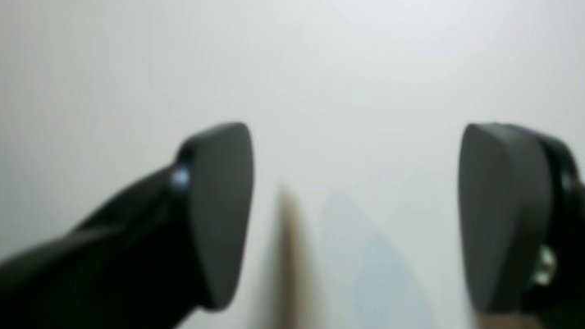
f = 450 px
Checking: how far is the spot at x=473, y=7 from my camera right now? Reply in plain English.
It's 11.6 centimeters away.
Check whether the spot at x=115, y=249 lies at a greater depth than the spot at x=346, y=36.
Nope.
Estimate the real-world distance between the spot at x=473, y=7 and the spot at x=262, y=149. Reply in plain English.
About 7.4 centimeters apart.
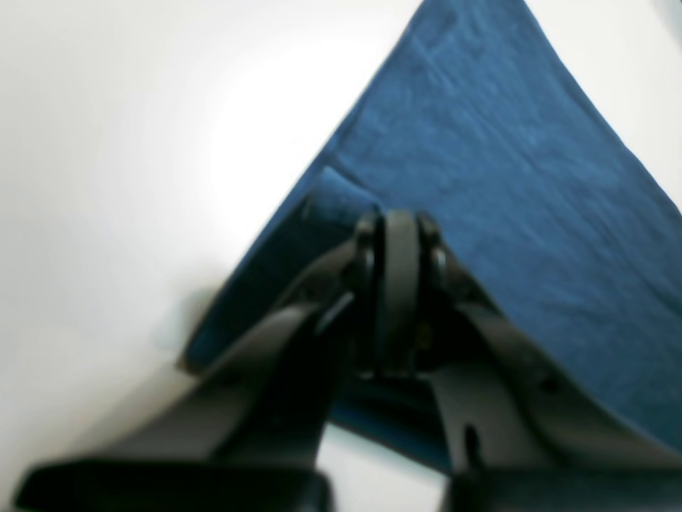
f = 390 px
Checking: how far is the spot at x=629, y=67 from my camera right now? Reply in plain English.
It's 36.8 centimeters away.
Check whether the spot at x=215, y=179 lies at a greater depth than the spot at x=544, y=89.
Nope.
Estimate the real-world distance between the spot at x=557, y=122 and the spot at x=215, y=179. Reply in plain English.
About 27.4 centimeters apart.
